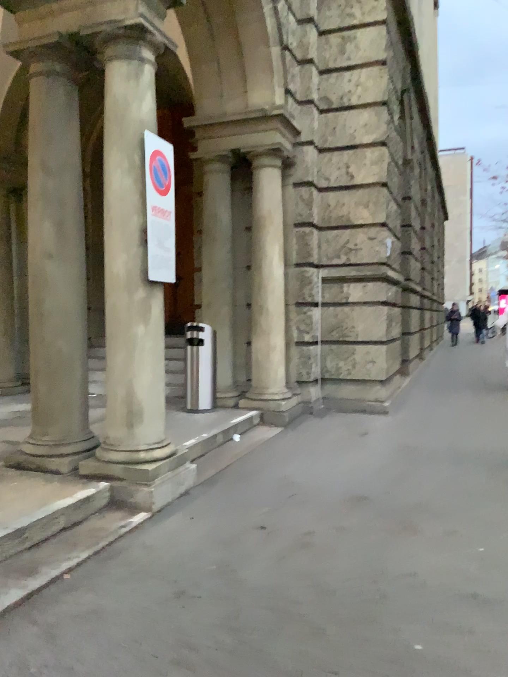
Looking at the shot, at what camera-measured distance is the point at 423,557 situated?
3061 millimetres

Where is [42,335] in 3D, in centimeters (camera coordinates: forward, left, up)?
(416, 156, -4)

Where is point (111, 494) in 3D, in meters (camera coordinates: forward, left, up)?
(3.79, 0.96, -1.10)

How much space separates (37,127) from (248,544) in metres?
3.21

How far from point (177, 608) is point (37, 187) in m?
3.01

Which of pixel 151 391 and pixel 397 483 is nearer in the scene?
pixel 151 391

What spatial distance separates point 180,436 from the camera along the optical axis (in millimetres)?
4328

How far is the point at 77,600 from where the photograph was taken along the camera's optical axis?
2.60 meters

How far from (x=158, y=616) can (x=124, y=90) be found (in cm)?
326

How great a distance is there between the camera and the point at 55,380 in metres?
4.16

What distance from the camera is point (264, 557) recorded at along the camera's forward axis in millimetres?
3059

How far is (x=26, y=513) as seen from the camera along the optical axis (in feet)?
10.5

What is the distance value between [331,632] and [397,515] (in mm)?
1429

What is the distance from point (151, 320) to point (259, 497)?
1.48 metres

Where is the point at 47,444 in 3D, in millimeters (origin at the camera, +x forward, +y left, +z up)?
(4141, 1511, -834)

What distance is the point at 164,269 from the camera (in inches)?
154

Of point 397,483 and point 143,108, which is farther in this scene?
point 397,483

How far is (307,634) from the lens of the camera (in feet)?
7.72

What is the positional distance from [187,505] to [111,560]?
90 cm

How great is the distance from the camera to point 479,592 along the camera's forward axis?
2701 millimetres
